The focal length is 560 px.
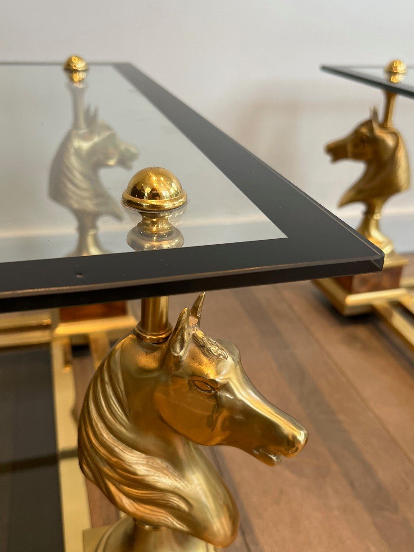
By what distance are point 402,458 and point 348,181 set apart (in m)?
0.95

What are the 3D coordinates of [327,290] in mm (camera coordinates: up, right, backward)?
(-34, 279, -1307)

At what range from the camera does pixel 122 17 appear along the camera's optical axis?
1277 millimetres

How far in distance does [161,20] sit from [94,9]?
0.50 feet

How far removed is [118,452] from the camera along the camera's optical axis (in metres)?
0.52

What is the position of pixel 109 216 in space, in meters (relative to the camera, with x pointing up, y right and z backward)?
(0.05, -0.07, -0.43)

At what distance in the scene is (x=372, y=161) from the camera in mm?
1205

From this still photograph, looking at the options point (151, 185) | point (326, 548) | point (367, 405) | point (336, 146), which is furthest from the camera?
point (336, 146)

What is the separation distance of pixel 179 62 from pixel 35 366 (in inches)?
31.5

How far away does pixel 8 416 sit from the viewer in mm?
891

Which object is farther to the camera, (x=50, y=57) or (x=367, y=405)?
(x=50, y=57)

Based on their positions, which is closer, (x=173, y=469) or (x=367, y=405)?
(x=173, y=469)

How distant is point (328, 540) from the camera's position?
0.75m

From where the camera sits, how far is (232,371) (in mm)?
477

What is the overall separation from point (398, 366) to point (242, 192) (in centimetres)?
77

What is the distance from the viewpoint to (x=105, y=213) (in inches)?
17.3

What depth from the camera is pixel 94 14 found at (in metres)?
1.26

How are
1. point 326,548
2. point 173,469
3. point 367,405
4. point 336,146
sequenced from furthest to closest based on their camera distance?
point 336,146 > point 367,405 > point 326,548 > point 173,469

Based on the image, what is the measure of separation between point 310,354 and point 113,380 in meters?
0.70

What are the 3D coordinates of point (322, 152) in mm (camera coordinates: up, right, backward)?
(347, 327, -1592)

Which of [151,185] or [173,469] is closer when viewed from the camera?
[151,185]

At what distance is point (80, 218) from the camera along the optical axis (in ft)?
1.43

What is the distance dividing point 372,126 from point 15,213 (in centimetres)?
92
